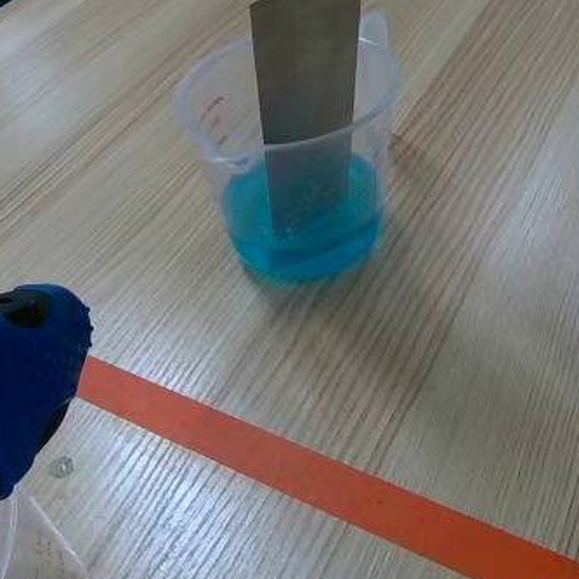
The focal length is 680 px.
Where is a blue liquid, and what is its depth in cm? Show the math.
Pixel: (331, 238)
Endpoints: (228, 226), (379, 212)
Apparent size = sqrt((379 - 228)^2 + (226 - 212)^2) = 152 px
Actual size ≈ 6.8 cm
Distance from the camera = focal length * actual size / apparent size = 680 * 6.8 / 152 = 30.4 cm
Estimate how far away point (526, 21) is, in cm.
46.2
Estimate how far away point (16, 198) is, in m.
0.397
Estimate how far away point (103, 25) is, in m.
0.540
